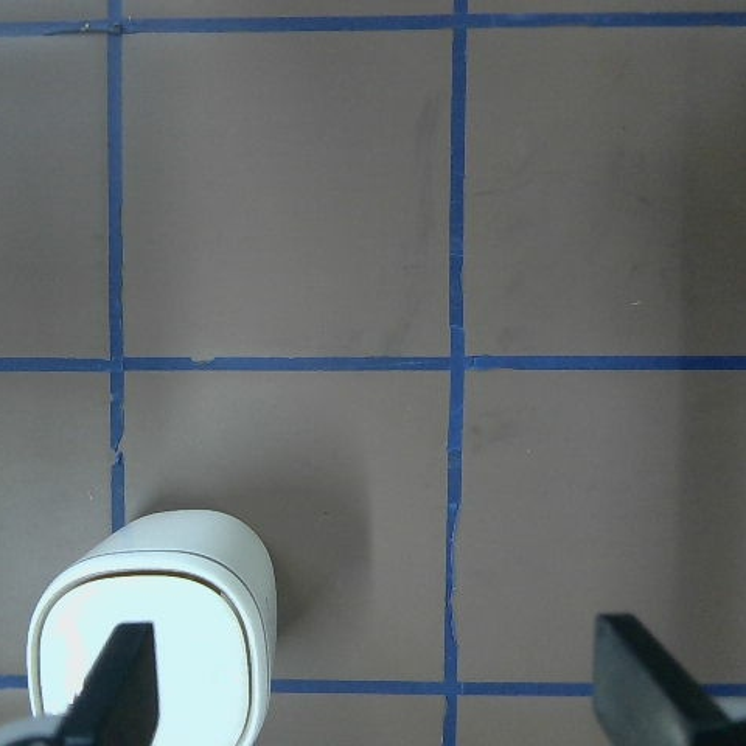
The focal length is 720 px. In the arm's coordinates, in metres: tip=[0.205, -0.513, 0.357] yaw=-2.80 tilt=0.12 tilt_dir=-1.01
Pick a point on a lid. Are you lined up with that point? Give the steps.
Lid: pixel (201, 645)
Spot straight below the gripper: (350, 454)
Gap right in the image ≈ -0.084 m
Gap up in the image ≈ -0.086 m
Image right, in the arm's axes = (cos(yaw), sin(yaw)) = (cos(-2.80), sin(-2.80)) = (-0.942, -0.335)
Image up, in the arm's axes = (-sin(yaw), cos(yaw)) = (0.335, -0.942)
Move = gap right × image right + gap up × image up = -0.084 × (-0.942, -0.335) + (-0.086) × (0.335, -0.942) = (0.050, 0.109) m
Goal = tip + move = (0.205, -0.513) + (0.050, 0.109) = (0.255, -0.404) m
Length of the move = √(0.050² + 0.109²) = 0.120 m
Lined up (within 0.02 m)? 0.120 ≥ 0.02, so no
